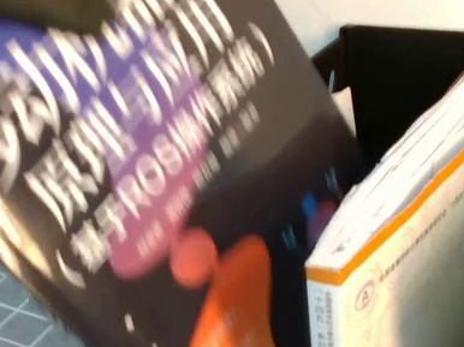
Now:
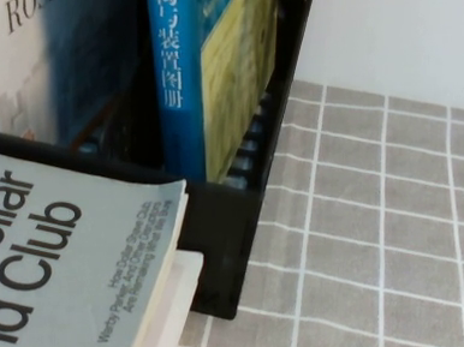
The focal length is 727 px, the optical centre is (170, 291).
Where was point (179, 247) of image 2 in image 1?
out of view
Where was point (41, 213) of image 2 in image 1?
out of view
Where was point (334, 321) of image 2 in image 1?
out of view
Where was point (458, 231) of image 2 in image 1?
out of view
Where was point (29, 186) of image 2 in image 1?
out of view
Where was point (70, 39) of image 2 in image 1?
out of view
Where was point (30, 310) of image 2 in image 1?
out of view
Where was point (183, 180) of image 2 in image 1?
out of view
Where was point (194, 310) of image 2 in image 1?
out of view
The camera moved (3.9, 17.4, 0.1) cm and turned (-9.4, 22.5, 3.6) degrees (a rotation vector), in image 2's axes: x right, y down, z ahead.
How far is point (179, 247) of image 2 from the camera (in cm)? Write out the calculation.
In image 1: out of view, so can't triangulate
Estimated depth ≈ 37.7 cm
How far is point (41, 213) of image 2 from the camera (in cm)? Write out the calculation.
In image 1: out of view, so can't triangulate
Estimated depth ≈ 33.2 cm
